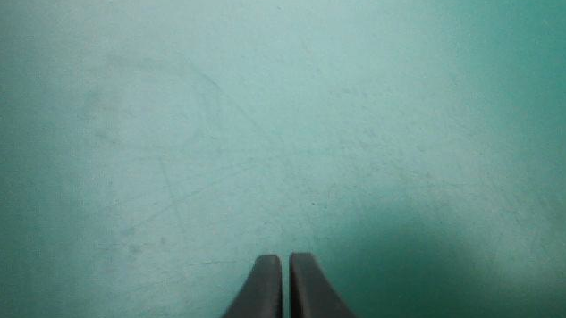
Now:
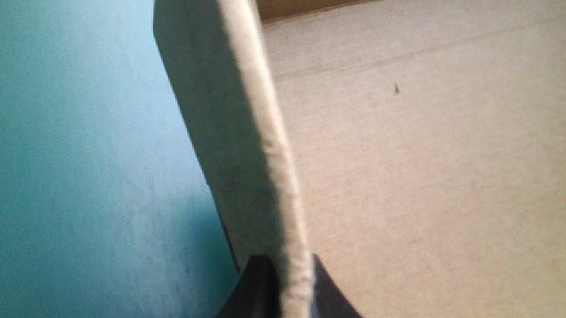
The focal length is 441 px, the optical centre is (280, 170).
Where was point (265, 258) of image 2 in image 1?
on the gripper
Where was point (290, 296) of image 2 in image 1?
moved
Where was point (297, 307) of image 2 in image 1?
moved
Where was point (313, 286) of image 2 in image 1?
moved
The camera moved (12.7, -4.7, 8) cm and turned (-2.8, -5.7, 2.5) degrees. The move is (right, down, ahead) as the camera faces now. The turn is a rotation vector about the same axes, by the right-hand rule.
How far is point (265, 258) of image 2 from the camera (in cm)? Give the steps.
Match in image 1: it moves with the camera, so can't triangulate
Depth by eye ≈ 11.1 cm
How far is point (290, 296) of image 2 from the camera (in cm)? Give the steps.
Match in image 1: it moved, so can't triangulate
Depth by eye ≈ 9.0 cm
